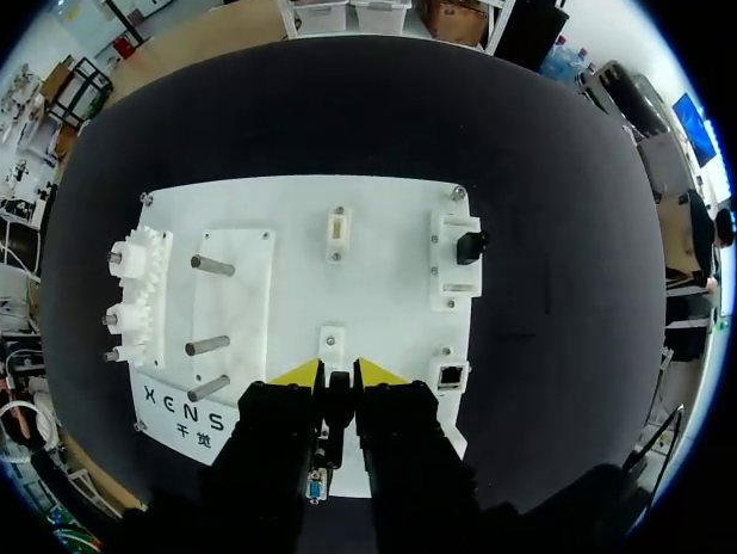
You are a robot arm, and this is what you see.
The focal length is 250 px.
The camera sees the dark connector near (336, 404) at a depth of 86 mm.
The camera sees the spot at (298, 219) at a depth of 169 mm.
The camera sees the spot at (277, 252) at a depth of 166 mm.
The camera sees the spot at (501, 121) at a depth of 192 mm.
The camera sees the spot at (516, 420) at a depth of 167 mm.
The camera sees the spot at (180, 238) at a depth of 165 mm.
